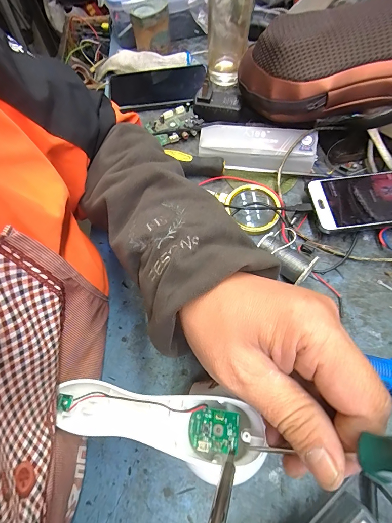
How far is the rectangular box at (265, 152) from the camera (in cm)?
39.1
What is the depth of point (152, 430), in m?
0.20
